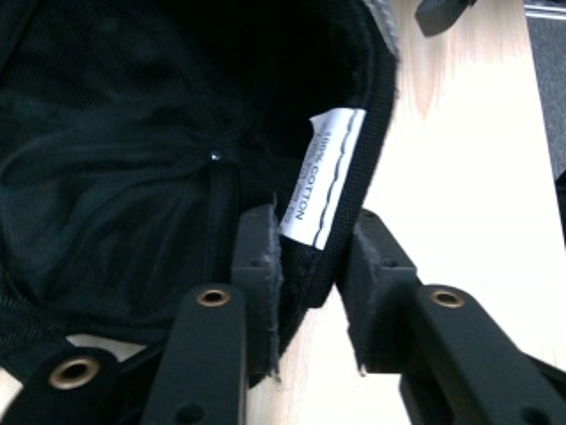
**Question:** Estimate how far from the lens the white care label @ [324, 177] is.
(A) 16.3 cm (B) 9.5 cm
**Answer:** B

**Question:** What distance separates point [430, 75] from the camera?
(A) 22.9 cm (B) 33.3 cm
**Answer:** A

**Question:** Which of point [335, 369] and point [190, 303] is at the front, depth-wise?
(A) point [335, 369] (B) point [190, 303]
**Answer:** B

**Question:** How far away from the viewer does point [395, 126] sit?
(A) 21.5 cm (B) 9.8 cm (C) 47.2 cm
**Answer:** A

